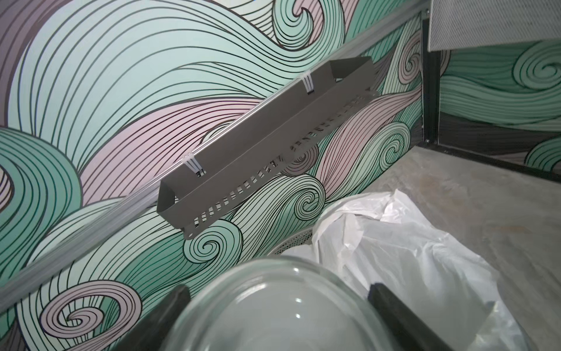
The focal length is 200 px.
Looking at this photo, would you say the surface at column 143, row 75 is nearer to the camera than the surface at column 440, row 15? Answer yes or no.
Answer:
Yes.
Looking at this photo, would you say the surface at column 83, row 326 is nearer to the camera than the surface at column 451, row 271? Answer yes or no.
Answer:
No.
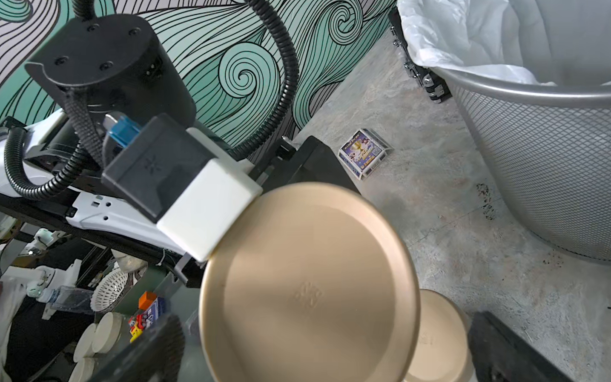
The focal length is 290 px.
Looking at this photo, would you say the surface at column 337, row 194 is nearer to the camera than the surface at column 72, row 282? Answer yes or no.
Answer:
Yes.
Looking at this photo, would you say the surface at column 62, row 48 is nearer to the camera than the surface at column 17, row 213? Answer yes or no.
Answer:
Yes.
